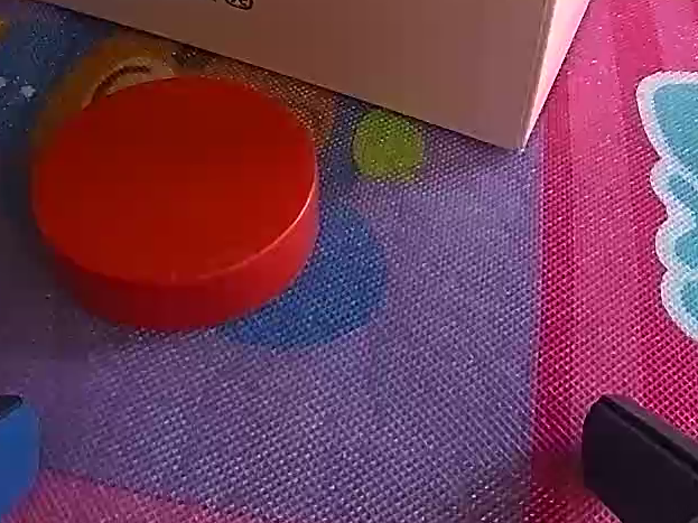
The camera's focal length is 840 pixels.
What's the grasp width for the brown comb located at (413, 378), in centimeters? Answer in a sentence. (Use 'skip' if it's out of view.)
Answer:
skip
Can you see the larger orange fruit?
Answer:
nope
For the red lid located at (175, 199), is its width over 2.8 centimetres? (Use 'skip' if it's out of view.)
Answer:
yep
